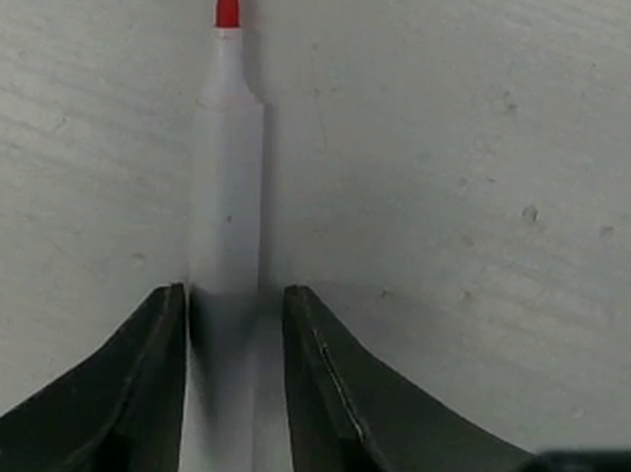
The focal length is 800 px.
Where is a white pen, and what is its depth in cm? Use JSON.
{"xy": [230, 113], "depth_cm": 13.9}
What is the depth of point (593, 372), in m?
0.147
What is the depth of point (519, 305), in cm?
14.5
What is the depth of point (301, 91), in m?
0.138
